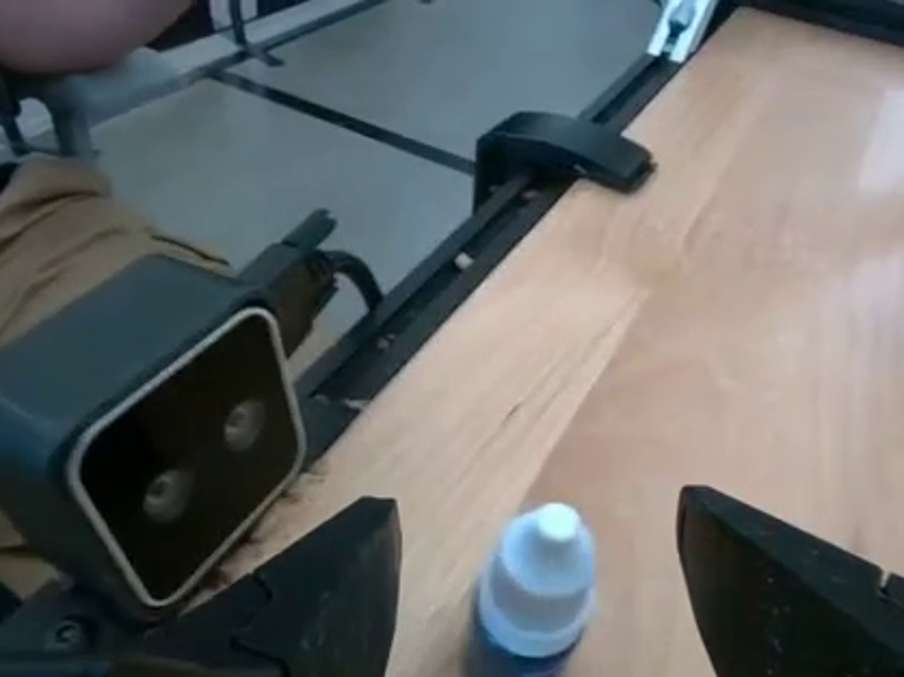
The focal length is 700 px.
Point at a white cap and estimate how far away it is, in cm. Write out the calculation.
Location: (537, 593)
Edges: (481, 580), (593, 580)
Size in the image = 593 − 481 = 112 px
Physical size ≈ 1.7 cm
Distance from the camera = focal length × physical size ÷ size in the image = 700 × 1.7 ÷ 112 = 10.6 cm
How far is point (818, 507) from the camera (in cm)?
16.0
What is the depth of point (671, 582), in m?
0.143
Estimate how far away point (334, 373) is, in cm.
17.7
